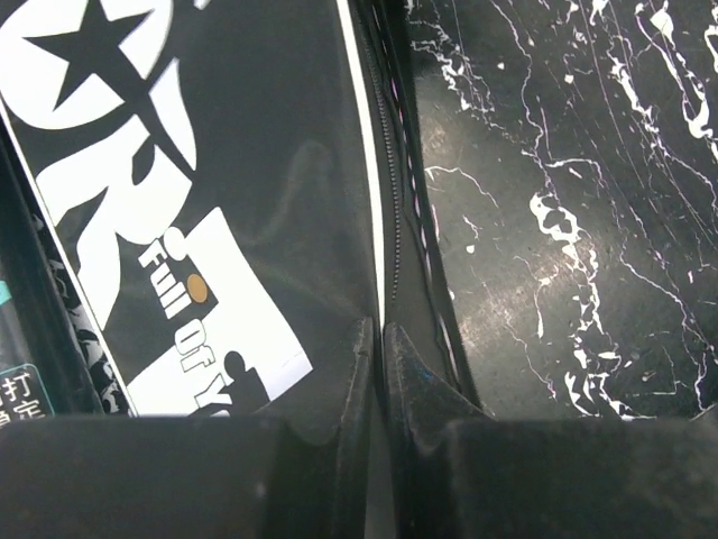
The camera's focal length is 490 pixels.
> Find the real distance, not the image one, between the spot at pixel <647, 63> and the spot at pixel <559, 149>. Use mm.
90 mm
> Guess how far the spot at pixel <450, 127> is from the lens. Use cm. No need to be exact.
33 cm
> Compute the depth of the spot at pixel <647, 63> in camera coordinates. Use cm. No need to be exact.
33 cm
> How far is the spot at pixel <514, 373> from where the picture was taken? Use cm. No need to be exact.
33 cm
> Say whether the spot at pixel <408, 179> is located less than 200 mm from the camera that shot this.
no
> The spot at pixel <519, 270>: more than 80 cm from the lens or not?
no
